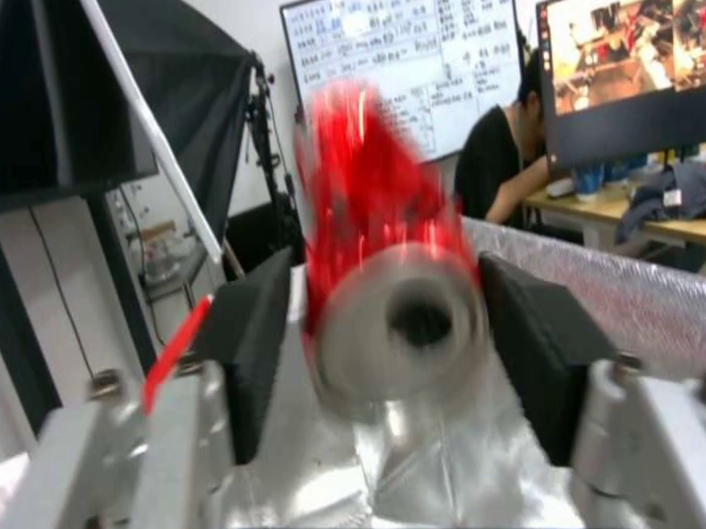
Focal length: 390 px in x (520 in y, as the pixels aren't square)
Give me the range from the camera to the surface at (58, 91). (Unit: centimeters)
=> 79.5 cm.
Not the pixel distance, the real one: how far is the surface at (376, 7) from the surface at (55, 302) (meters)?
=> 2.013 m.
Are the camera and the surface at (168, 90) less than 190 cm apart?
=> Yes.
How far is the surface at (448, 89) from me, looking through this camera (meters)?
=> 2.426 m.
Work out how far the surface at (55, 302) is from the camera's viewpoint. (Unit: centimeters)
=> 84.8 cm.
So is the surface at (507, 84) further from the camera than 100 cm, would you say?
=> Yes.
